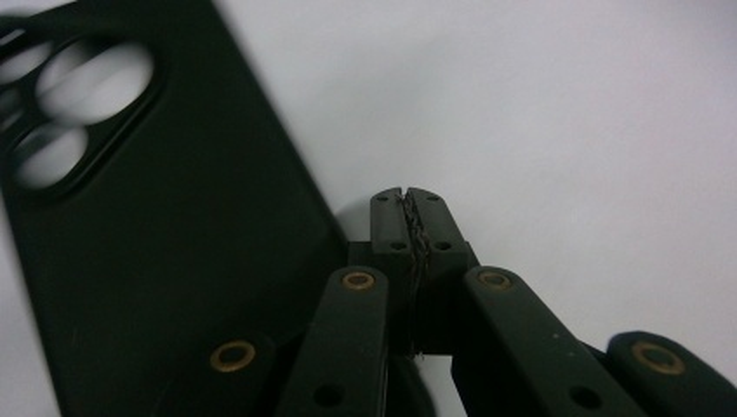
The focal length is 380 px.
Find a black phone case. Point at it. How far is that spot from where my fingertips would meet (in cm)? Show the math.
Where the fingertips would meet: at (400, 233), depth ~ 11.4 cm
Black phone case: at (179, 242), depth ~ 9.3 cm
Forward = object depth - fingertip depth = 9.3 - 11.4 = -2.1 cm
Right of the fingertips ~ -5.6 cm
Down from the fingertips ~ 0.1 cm
Straight-line distance = sqrt(forward**2 + right**2 + down**2) = sqrt((-2.1)**2 + (-5.6)**2 + 0.1**2) = 6.0 cm
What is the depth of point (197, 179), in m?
0.099
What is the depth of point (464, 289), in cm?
7.1
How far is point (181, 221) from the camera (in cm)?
9.5
